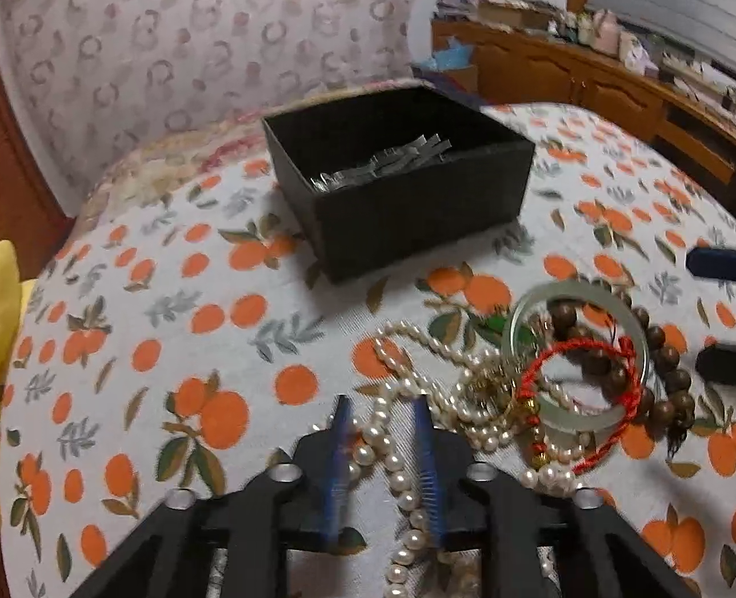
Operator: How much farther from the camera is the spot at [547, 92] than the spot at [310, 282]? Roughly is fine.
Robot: 106 cm
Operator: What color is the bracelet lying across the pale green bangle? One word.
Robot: Red
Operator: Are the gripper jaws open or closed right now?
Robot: Slightly open
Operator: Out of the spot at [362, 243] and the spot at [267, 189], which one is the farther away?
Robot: the spot at [267, 189]
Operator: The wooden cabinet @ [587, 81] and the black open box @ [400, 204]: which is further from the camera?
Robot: the wooden cabinet
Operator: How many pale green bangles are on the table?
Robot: Just one
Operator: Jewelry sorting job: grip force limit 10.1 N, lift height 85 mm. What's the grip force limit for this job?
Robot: The grip force limit is 10.1 N.
